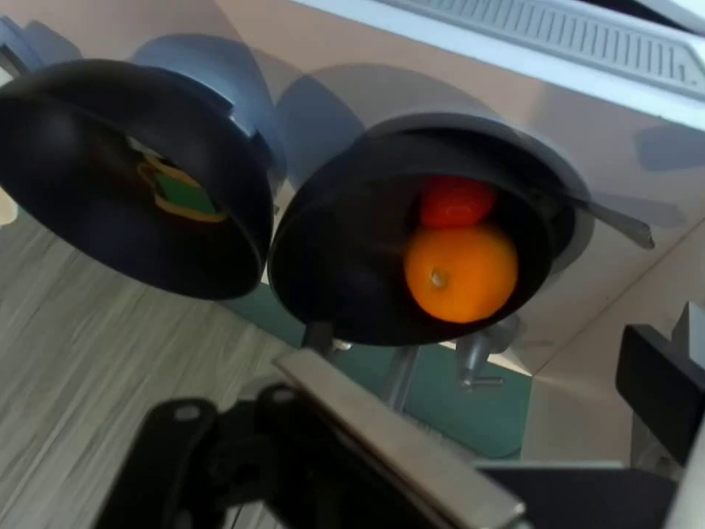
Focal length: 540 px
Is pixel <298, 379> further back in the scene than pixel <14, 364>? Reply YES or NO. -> NO
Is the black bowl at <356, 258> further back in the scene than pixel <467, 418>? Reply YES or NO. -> NO
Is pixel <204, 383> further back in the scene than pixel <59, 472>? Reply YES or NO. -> YES
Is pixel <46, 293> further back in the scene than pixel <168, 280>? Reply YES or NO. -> YES
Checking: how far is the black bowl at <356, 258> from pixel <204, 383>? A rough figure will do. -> I get 1.2 m.
